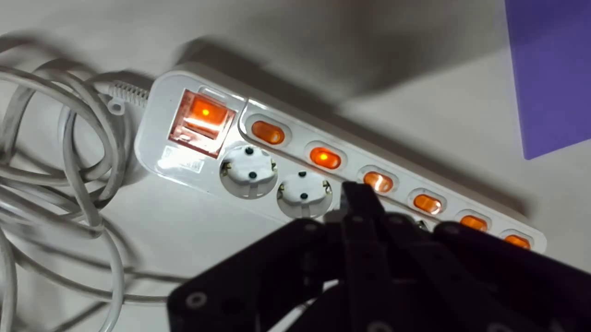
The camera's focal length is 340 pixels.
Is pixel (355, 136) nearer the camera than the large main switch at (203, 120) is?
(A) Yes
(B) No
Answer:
(B)
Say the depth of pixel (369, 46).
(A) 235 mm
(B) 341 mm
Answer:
(A)
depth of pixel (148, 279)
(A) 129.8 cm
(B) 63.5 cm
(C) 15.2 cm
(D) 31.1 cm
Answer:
(D)
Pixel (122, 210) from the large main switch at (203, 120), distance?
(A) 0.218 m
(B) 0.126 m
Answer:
(B)
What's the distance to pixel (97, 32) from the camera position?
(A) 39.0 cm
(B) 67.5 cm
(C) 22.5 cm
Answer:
(C)
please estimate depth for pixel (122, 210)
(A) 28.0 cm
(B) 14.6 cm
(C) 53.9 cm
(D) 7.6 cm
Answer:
(A)
